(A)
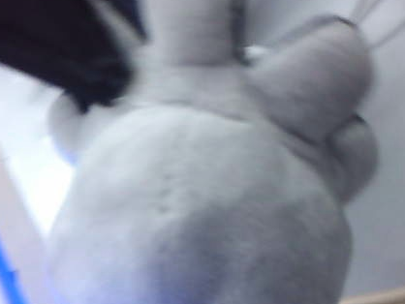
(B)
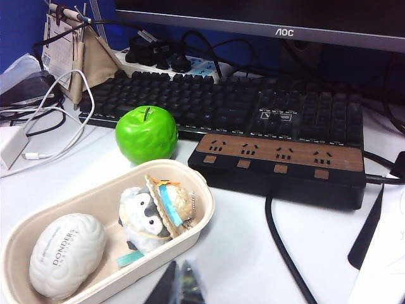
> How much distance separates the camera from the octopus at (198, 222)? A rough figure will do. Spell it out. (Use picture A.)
seven centimetres
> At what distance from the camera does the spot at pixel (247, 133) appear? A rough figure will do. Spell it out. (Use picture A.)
eight centimetres
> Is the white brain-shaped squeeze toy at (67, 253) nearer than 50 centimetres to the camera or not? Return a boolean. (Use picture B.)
true
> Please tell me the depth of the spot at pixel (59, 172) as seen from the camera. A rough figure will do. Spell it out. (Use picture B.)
forty centimetres
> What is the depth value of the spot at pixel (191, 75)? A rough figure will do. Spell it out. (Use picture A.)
eight centimetres
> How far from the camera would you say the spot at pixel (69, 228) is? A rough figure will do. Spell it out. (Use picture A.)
eight centimetres
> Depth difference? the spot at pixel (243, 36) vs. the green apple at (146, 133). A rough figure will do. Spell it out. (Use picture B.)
twenty centimetres
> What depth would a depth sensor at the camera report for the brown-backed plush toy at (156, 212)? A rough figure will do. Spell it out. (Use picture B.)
twenty-six centimetres
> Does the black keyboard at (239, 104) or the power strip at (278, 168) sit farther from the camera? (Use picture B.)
the black keyboard
